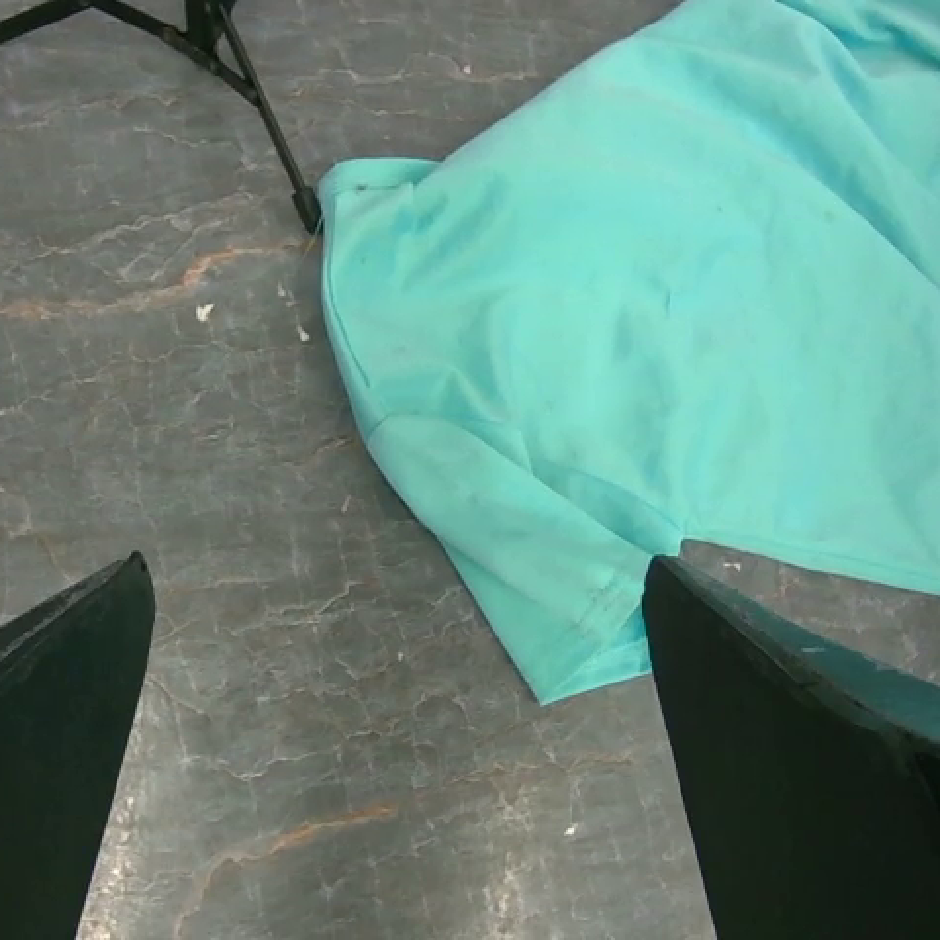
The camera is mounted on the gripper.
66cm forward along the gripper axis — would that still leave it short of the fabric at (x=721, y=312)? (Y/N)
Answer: N
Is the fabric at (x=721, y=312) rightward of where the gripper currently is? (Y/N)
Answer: Y
